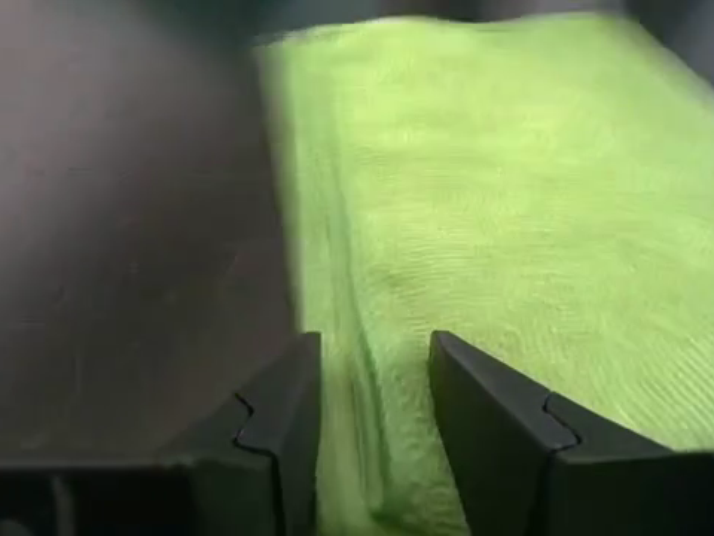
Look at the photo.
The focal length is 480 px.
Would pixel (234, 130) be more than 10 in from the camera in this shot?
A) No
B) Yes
A
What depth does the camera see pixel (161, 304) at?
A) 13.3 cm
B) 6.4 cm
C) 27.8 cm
A
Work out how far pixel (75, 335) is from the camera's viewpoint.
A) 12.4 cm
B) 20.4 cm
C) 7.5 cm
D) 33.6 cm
A
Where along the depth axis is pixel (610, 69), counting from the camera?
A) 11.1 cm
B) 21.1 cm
B
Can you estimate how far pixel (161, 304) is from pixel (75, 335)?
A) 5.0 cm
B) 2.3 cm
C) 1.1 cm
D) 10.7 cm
B
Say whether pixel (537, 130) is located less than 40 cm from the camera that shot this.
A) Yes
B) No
A
